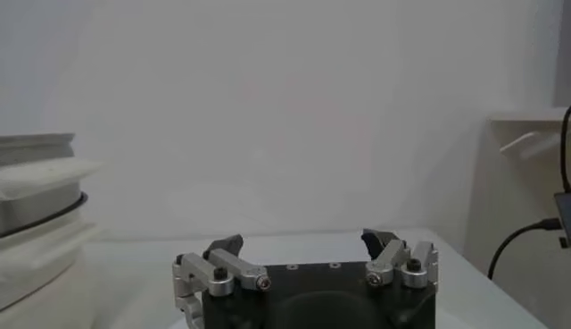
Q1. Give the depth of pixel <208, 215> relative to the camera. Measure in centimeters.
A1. Approximately 59.6 centimeters.

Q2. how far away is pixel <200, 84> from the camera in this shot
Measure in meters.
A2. I'd say 0.547 meters.

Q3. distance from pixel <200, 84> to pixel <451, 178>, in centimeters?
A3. That's roughly 52.7 centimeters.

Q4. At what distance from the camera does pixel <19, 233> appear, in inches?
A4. I'd estimate 8.7 inches.

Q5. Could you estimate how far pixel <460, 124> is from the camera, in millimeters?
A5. Estimated at 571 millimeters.

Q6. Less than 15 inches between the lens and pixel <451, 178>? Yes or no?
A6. No.

